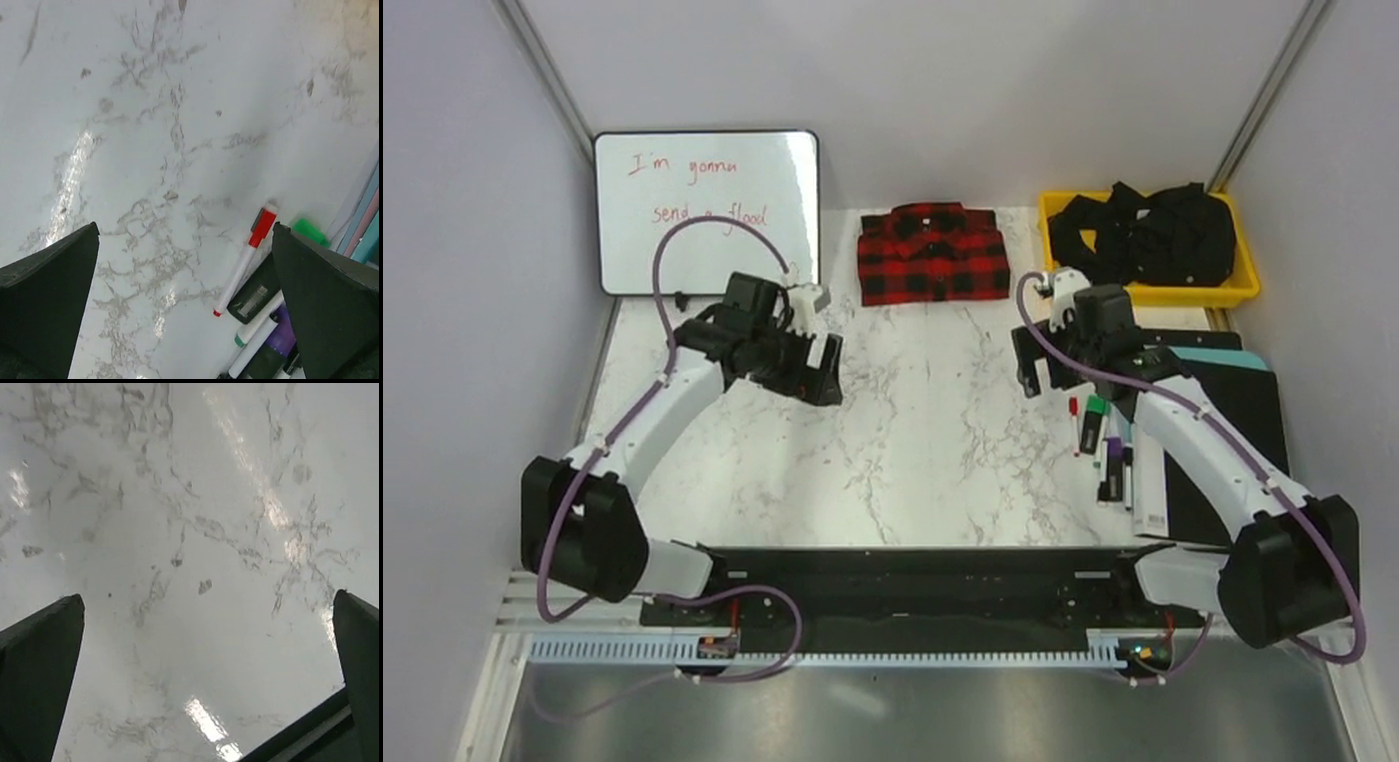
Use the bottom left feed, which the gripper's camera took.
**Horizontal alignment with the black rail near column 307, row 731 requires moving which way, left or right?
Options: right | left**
right

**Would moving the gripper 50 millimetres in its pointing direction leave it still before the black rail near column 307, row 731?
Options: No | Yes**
No

